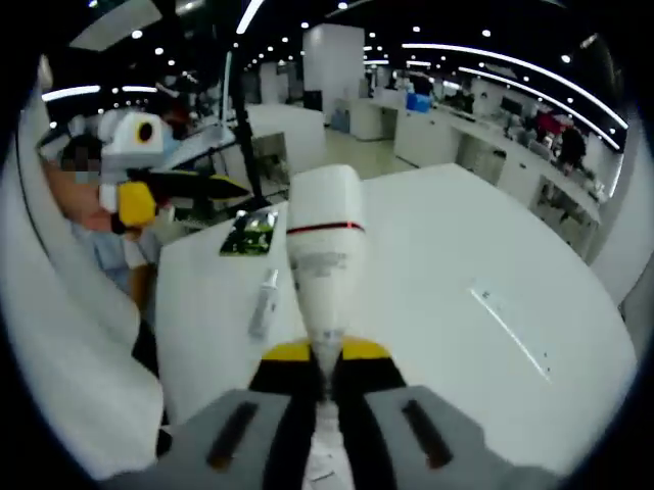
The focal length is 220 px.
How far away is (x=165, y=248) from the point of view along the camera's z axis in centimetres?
44.0

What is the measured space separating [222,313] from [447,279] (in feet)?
1.368

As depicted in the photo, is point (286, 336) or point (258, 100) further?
point (258, 100)

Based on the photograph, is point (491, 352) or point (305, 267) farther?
point (491, 352)

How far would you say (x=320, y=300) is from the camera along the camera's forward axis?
9.8cm

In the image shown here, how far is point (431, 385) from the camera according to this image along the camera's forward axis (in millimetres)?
224

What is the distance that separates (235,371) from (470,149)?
340.2 cm

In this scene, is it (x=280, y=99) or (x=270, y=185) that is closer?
(x=270, y=185)

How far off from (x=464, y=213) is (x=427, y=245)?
0.721ft

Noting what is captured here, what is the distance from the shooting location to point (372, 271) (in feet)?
1.277

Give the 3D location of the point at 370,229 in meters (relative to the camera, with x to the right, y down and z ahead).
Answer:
(0.095, -0.029, 0.480)

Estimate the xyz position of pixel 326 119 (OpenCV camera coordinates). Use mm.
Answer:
(-41, -2599, 4017)

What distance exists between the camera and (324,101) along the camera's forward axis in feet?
12.162

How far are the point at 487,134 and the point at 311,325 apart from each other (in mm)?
2969

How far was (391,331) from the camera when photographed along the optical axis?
0.297 m

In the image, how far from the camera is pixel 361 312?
32.5 cm

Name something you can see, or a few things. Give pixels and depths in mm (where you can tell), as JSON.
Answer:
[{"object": "white tabletop", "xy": [460, 244], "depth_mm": 434}, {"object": "small white tube", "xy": [267, 301], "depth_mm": 315}, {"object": "thin red band", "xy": [325, 227]}]

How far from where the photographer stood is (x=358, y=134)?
3.407 m
